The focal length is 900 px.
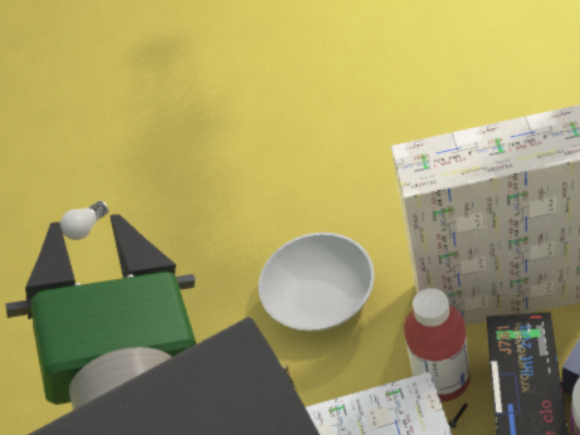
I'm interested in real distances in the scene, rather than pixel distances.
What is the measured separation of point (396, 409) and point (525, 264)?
0.582ft

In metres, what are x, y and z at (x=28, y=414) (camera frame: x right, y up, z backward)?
(-0.268, -0.202, -0.931)

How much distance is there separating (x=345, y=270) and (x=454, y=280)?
15.5cm

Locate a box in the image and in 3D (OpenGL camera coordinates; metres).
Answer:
[527, 401], at (0.195, -0.151, -0.742)

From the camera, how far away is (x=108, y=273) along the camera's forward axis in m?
1.027

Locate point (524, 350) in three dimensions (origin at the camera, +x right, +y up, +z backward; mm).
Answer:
(200, -113, -771)

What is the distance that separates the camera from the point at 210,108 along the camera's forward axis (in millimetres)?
1164

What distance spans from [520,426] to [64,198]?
0.634m

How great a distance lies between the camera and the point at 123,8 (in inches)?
52.80

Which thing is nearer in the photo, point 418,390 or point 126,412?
point 126,412

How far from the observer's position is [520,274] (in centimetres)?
83.3

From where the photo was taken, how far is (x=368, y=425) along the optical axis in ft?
2.552

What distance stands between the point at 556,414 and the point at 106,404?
521 millimetres

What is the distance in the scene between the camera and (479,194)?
0.739 m

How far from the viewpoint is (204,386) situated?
285 mm

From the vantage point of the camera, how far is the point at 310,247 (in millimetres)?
965
